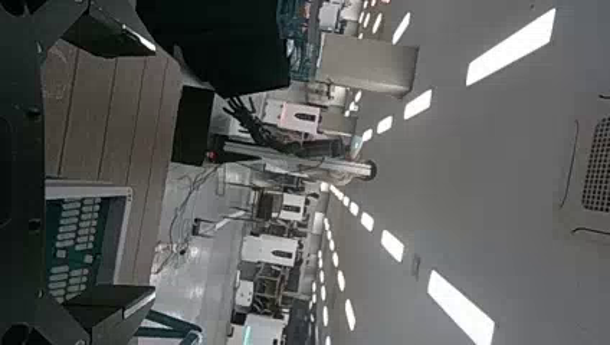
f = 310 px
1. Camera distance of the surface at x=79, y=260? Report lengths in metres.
0.39
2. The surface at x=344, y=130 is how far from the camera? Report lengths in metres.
8.51
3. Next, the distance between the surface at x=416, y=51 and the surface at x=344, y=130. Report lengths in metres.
3.61
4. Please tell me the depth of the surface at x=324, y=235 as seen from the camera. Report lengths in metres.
8.40
